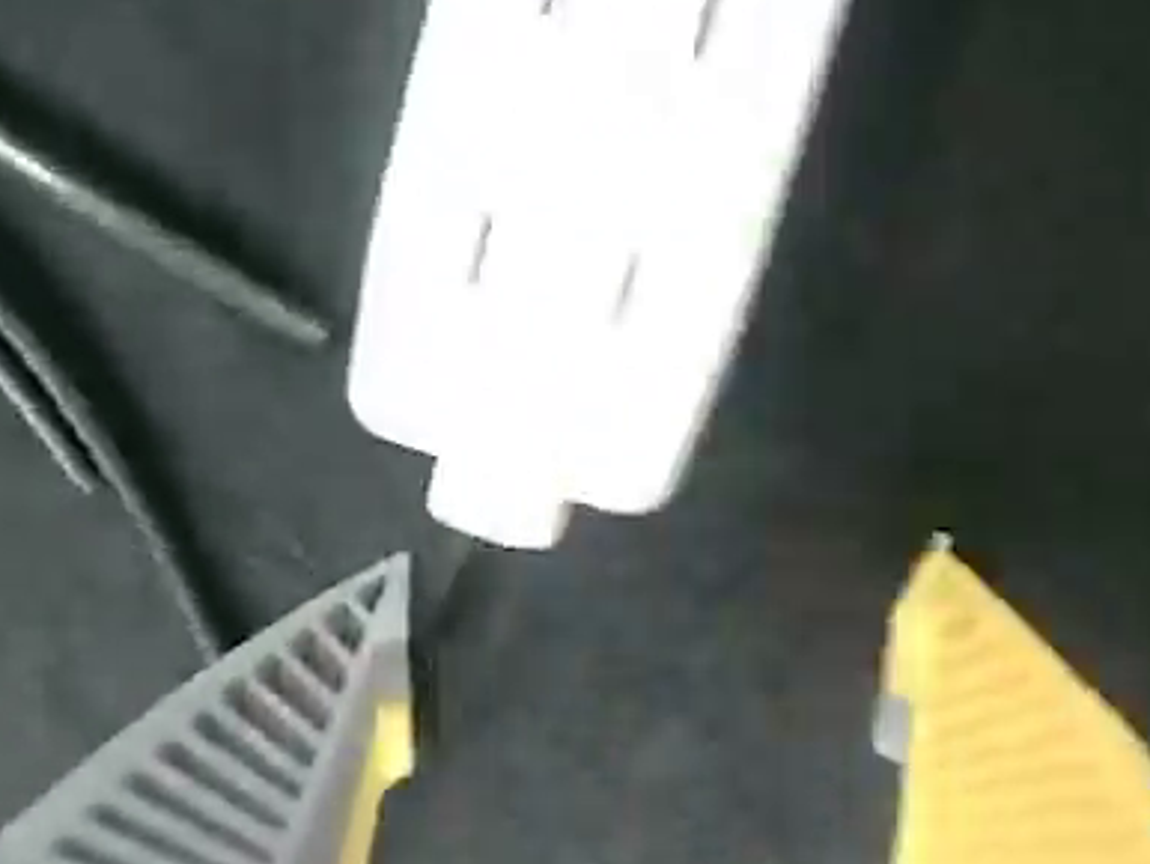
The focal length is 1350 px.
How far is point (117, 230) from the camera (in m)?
0.14
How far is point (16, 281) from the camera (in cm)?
14.1
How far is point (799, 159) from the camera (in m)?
0.12
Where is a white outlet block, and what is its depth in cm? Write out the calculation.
Pixel: (603, 216)
Edges: (391, 153), (767, 259)
Span in the image = √((767 − 391)² + (259 − 153)²) = 391 px
Physical span ≈ 3.5 cm
Distance from the camera = focal length × physical span ÷ span in the image = 1350 × 3.5 ÷ 391 = 12.1 cm
